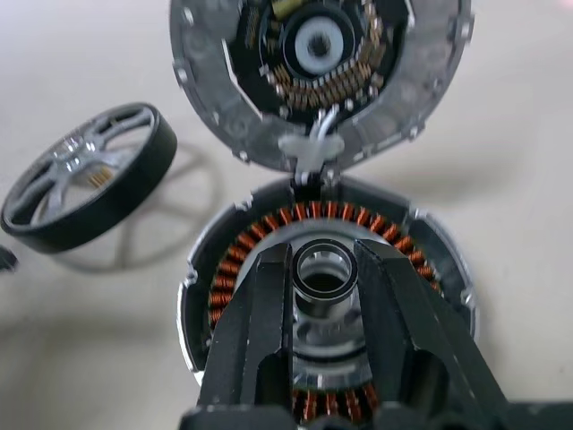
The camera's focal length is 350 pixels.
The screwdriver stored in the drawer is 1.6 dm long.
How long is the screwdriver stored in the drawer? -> The screwdriver is 1.6 dm long.
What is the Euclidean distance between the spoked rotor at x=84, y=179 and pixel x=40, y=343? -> Around 7.1 cm.
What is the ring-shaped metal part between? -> The two black gripper fingers
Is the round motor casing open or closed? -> The motor casing is open.
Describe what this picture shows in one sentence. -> A black gripper holds a metal ring over an opened motor with copper windings, with a spoked wheel-like part lying nearby on a pale surface.
